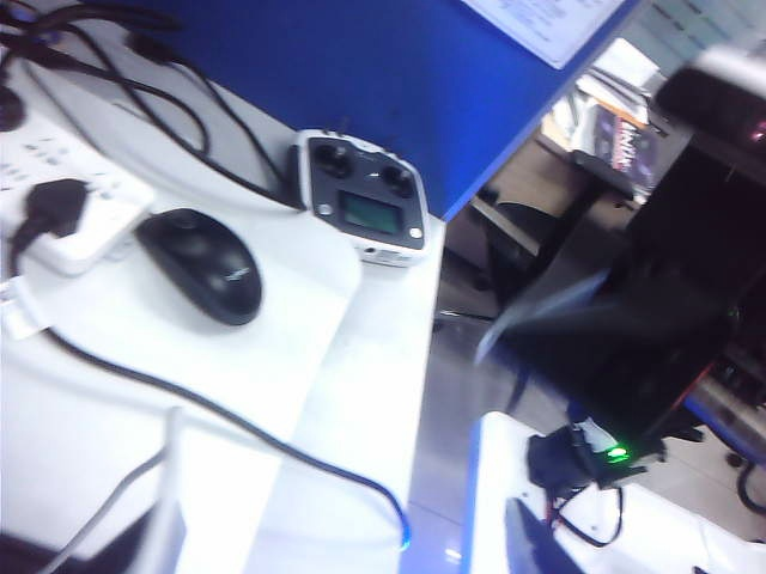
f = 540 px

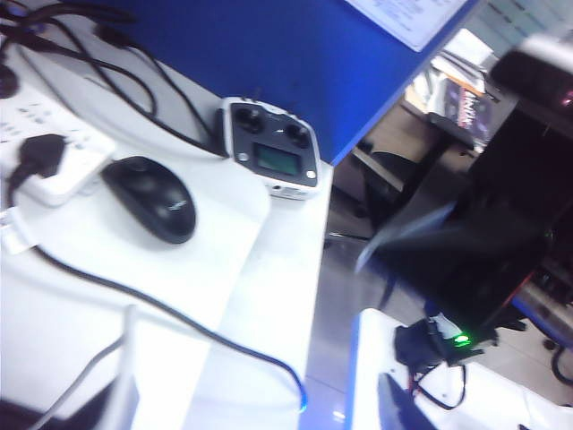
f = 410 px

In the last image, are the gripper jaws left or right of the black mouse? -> right
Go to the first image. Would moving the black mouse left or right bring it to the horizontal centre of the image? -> right
